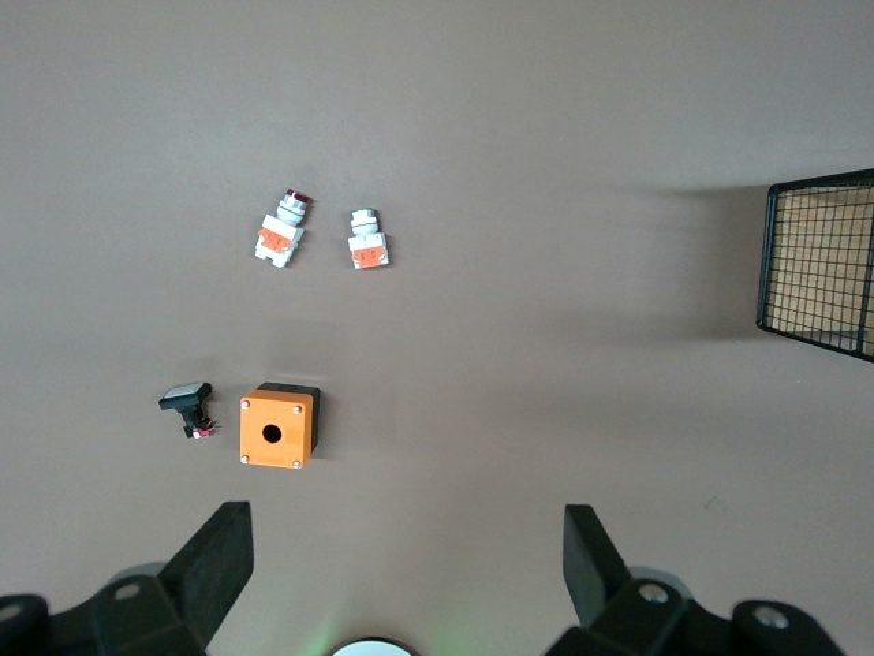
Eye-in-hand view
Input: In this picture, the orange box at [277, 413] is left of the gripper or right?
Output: left
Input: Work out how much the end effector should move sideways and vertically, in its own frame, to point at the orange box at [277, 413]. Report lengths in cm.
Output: left 17.0 cm, then down 6.1 cm
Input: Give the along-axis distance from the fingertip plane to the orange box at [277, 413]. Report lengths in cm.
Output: about 41.1 cm
